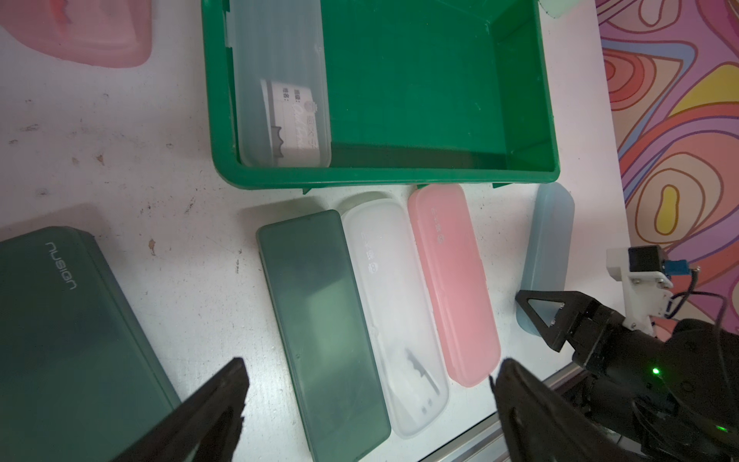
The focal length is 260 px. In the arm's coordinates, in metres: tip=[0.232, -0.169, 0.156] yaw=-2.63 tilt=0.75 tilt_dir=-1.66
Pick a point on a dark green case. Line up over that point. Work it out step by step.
Dark green case: at (309, 273)
Where the gripper would land: (298, 315)
Gap right in the picture ~ 0.008 m
Gap up in the picture ~ 0.030 m
Picture right, in the arm's axes = (cos(yaw), sin(yaw)) = (cos(-2.63), sin(-2.63)) = (-0.872, -0.490)
Picture up, in the arm's axes = (-sin(yaw), cos(yaw)) = (0.490, -0.872)
Move = gap right * picture right + gap up * picture up = 0.008 * (-0.872, -0.490) + 0.030 * (0.490, -0.872) = (0.008, -0.030) m
Goal = tip + move = (0.232, -0.169) + (0.008, -0.030) = (0.240, -0.199) m
Distance to move = sqrt(0.008**2 + (-0.030)**2) = 0.031 m
Lined up before moving (within 0.02 m)? 0.031 >= 0.02, so no
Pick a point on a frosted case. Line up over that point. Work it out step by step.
Frosted case: at (393, 295)
Where the gripper would land: (298, 315)
Gap right in the picture ~ 0.093 m
Gap up in the picture ~ 0.009 m
Picture right, in the arm's axes = (cos(yaw), sin(yaw)) = (cos(-2.63), sin(-2.63)) = (-0.872, -0.490)
Picture up, in the arm's axes = (-sin(yaw), cos(yaw)) = (0.490, -0.872)
Move = gap right * picture right + gap up * picture up = 0.093 * (-0.872, -0.490) + 0.009 * (0.490, -0.872) = (-0.077, -0.053) m
Goal = tip + move = (0.232, -0.169) + (-0.077, -0.053) = (0.155, -0.222) m
Distance to move = sqrt((-0.077)**2 + (-0.053)**2) = 0.093 m
Lined up before moving (within 0.02 m)? 0.093 >= 0.02, so no
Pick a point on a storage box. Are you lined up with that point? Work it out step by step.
Storage box: at (424, 76)
Where the gripper would land: (298, 315)
Gap right in the picture ~ 0.142 m
Gap up in the picture ~ 0.243 m
Picture right, in the arm's axes = (cos(yaw), sin(yaw)) = (cos(-2.63), sin(-2.63)) = (-0.872, -0.490)
Picture up, in the arm's axes = (-sin(yaw), cos(yaw)) = (0.490, -0.872)
Move = gap right * picture right + gap up * picture up = 0.142 * (-0.872, -0.490) + 0.243 * (0.490, -0.872) = (-0.005, -0.281) m
Goal = tip + move = (0.232, -0.169) + (-0.005, -0.281) = (0.227, -0.450) m
Distance to move = sqrt((-0.005)**2 + (-0.281)**2) = 0.281 m
Lined up (within 0.02 m)? 0.281 >= 0.02, so no
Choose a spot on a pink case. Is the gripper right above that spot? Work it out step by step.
Pink case: at (437, 204)
Where the gripper would land: (298, 315)
Gap right in the picture ~ 0.148 m
Gap up in the picture ~ 0.097 m
Picture right, in the arm's axes = (cos(yaw), sin(yaw)) = (cos(-2.63), sin(-2.63)) = (-0.872, -0.490)
Picture up, in the arm's axes = (-sin(yaw), cos(yaw)) = (0.490, -0.872)
Move = gap right * picture right + gap up * picture up = 0.148 * (-0.872, -0.490) + 0.097 * (0.490, -0.872) = (-0.082, -0.157) m
Goal = tip + move = (0.232, -0.169) + (-0.082, -0.157) = (0.150, -0.326) m
Distance to move = sqrt((-0.082)**2 + (-0.157)**2) = 0.177 m
Lined up (within 0.02 m)? 0.177 >= 0.02, so no
